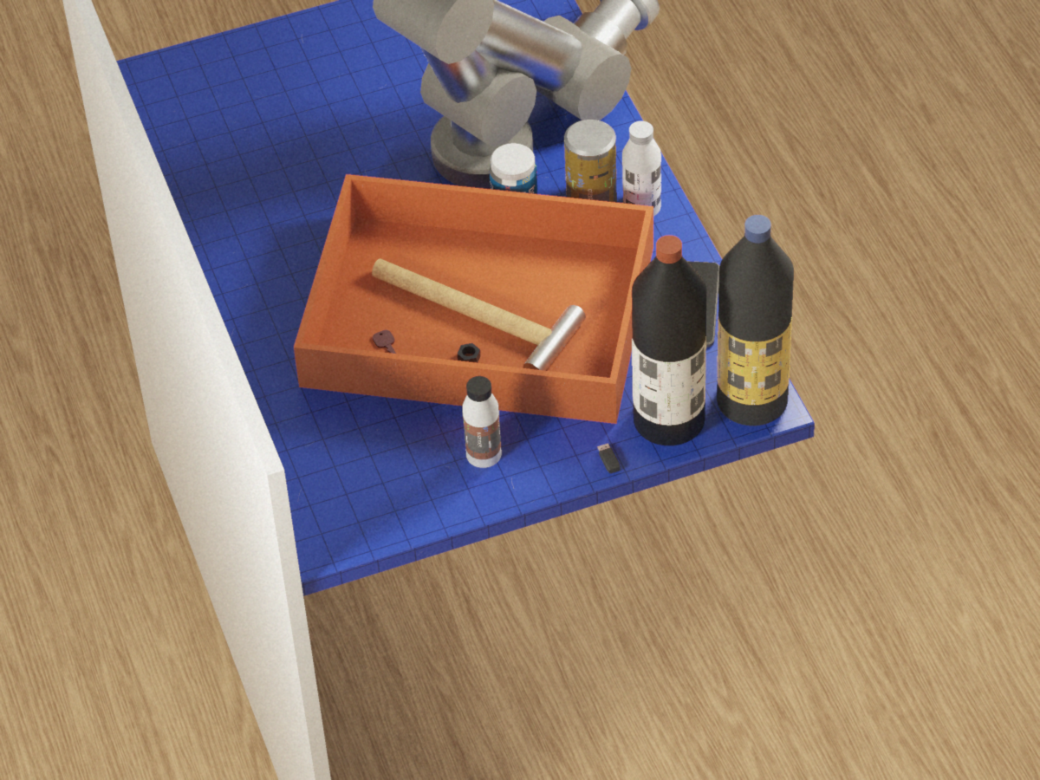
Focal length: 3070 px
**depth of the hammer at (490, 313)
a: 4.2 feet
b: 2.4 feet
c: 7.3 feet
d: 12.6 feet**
d

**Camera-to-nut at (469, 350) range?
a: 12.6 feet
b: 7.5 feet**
a

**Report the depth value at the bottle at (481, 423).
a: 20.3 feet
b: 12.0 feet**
b

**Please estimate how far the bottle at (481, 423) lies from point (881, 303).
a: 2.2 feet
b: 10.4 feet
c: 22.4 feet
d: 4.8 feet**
d

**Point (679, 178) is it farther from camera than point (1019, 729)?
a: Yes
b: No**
a

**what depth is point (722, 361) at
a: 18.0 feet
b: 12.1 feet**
b

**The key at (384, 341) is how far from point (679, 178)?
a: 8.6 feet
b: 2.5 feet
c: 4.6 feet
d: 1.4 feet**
c

